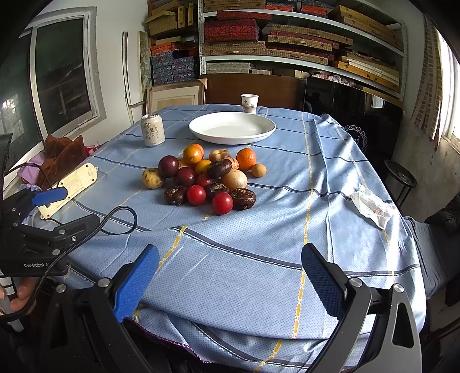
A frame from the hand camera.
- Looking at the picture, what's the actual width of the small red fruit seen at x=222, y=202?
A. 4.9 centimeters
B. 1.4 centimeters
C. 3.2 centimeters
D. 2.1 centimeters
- C
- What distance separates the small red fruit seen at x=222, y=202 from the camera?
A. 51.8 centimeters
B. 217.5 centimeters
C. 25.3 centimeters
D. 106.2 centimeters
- C
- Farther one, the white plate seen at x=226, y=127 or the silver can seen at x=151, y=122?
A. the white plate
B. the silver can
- A
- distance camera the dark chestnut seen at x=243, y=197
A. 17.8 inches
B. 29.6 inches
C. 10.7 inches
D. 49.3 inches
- C
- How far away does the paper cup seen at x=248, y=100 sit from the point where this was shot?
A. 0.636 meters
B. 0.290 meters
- A
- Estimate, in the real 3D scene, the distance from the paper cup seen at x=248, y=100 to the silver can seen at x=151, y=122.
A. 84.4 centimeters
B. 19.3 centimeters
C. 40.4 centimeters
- C
